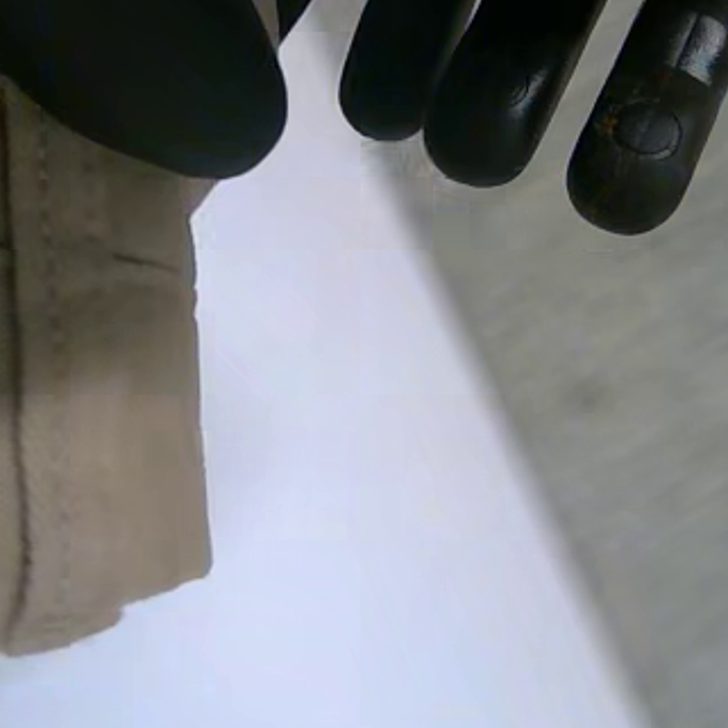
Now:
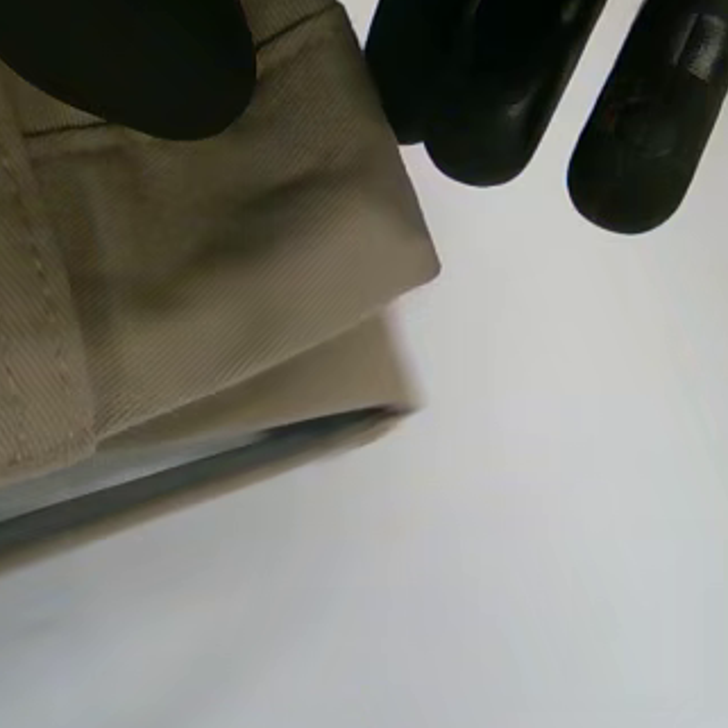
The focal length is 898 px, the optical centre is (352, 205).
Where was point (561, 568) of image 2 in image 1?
out of view
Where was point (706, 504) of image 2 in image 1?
out of view
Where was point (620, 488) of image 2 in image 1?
out of view
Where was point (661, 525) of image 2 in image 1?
out of view
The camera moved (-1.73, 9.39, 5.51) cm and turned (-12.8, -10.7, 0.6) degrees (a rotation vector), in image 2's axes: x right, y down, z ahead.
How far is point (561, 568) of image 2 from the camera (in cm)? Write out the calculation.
In image 1: out of view, so can't triangulate
Estimated depth: about 30.2 cm
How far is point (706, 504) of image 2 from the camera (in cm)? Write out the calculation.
In image 1: out of view, so can't triangulate
Estimated depth: about 38.3 cm
